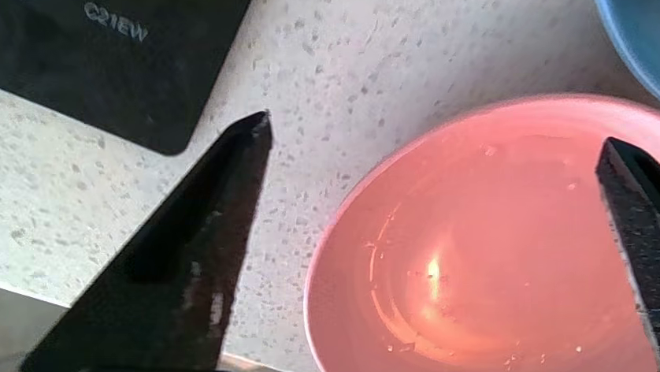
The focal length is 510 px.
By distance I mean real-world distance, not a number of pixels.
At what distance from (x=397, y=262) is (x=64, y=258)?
0.147 m

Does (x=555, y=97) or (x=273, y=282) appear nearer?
(x=555, y=97)

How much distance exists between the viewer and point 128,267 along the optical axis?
82mm

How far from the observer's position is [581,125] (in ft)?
0.667

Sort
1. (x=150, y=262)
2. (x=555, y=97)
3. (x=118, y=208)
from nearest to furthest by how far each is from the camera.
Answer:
(x=150, y=262), (x=555, y=97), (x=118, y=208)

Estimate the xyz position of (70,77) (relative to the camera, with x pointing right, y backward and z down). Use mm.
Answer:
(-93, -193, -39)

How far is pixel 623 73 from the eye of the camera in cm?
20.0

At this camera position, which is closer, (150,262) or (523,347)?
(150,262)

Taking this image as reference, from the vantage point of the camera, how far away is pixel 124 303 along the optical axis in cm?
7.7

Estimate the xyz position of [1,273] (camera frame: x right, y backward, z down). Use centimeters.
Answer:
(-14.3, -24.3, 3.8)

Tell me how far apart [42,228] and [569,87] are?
230mm

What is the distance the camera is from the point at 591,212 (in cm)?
23.1

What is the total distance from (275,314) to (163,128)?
10.7 centimetres

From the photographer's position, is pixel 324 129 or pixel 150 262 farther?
pixel 324 129

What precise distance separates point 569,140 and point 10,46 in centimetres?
21.7

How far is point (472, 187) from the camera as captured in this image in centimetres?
22.2

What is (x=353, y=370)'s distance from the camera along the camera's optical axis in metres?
0.245

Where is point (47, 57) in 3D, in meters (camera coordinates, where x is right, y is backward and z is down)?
(-0.099, -0.190, -0.046)

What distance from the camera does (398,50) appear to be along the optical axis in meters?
0.195

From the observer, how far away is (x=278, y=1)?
0.611 ft

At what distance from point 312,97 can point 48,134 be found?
102 mm

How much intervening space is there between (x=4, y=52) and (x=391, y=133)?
143 millimetres

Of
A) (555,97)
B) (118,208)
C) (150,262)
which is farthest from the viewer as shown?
(118,208)
